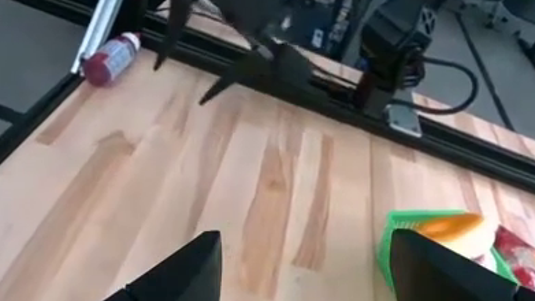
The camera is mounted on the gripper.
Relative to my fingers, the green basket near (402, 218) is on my right.
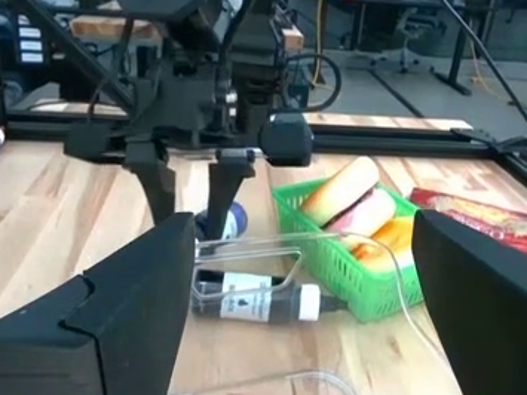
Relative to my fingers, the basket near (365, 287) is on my right.
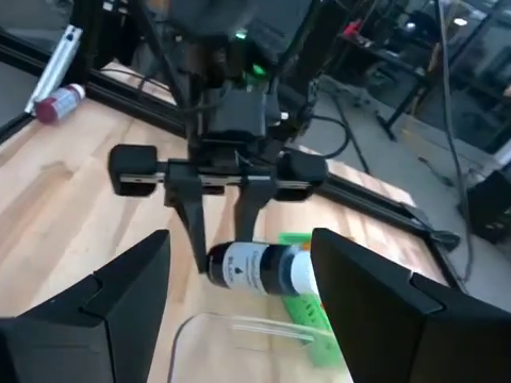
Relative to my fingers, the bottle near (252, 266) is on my right.
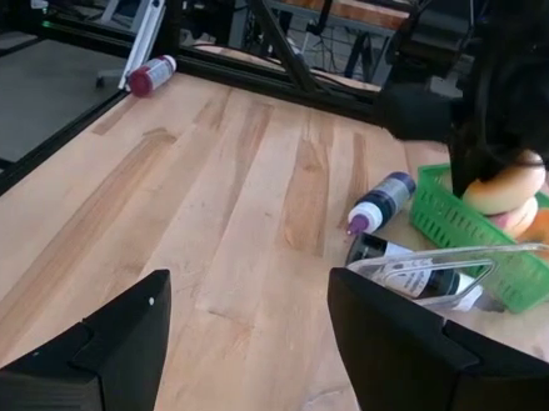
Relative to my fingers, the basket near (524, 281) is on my right.
